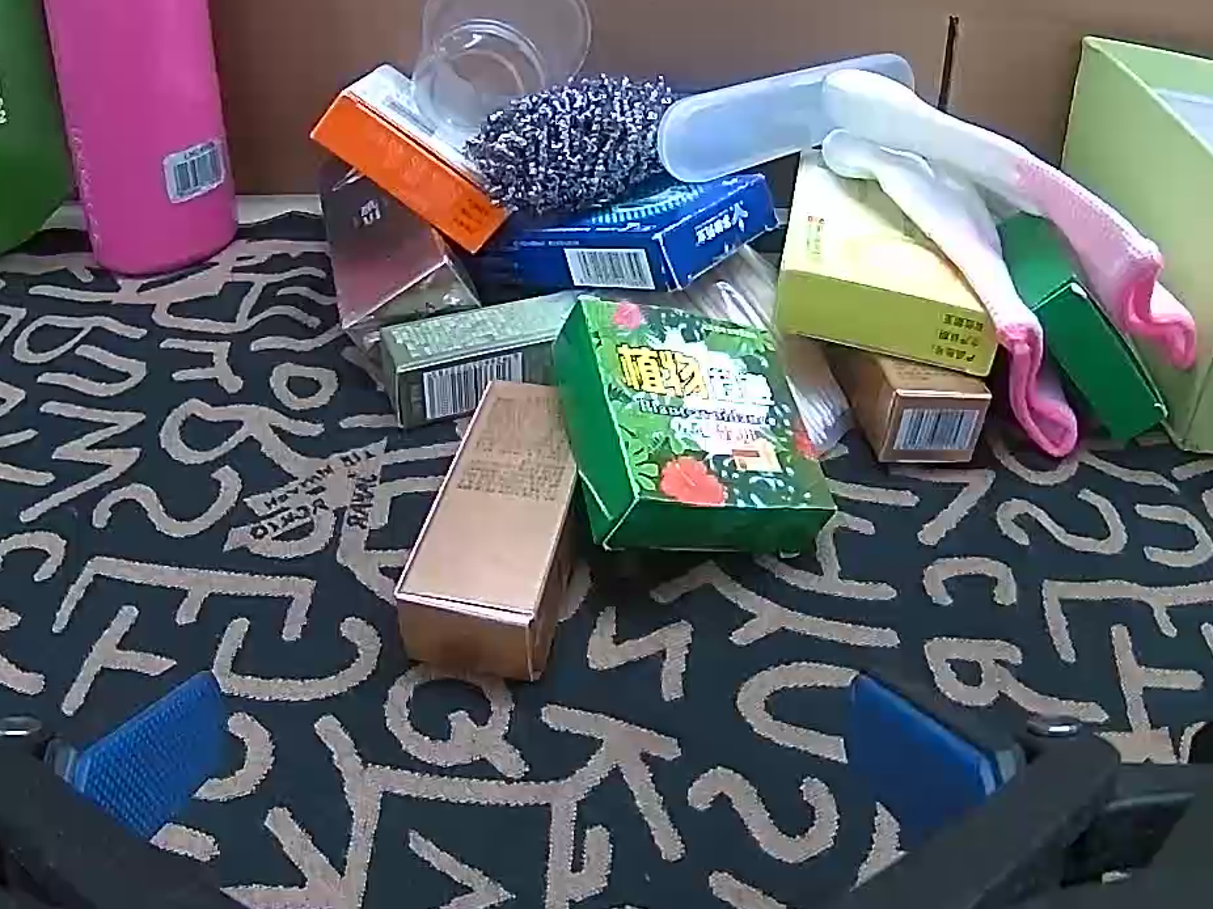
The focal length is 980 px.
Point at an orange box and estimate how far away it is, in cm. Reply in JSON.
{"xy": [409, 155], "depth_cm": 29.2}
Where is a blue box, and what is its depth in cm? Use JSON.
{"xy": [638, 237], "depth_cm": 27.3}
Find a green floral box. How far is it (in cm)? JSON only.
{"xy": [687, 430], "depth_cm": 22.5}
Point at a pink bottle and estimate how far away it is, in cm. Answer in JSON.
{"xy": [134, 21], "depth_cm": 30.7}
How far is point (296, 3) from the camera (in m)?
0.36
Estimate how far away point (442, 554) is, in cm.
20.8
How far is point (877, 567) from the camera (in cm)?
22.9
